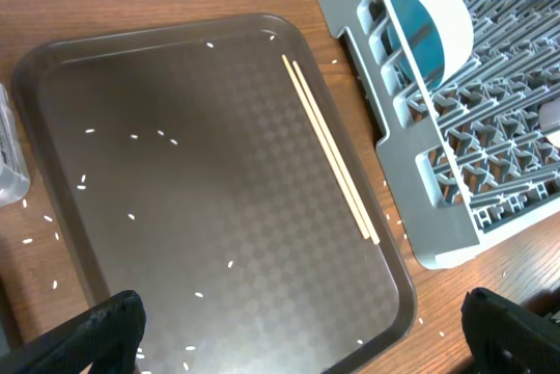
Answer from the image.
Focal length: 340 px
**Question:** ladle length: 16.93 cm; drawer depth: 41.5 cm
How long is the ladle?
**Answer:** The ladle is 16.93 cm long.

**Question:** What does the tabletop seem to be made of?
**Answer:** The tabletop seems to be made of wood.

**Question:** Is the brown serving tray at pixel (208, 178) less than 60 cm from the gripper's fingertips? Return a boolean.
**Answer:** true

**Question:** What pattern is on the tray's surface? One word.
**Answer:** Checkered

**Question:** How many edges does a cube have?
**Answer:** A cube has 12 edges.

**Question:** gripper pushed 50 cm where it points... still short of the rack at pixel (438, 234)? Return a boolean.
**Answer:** false

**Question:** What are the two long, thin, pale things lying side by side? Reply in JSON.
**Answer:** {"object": "chopsticks"}

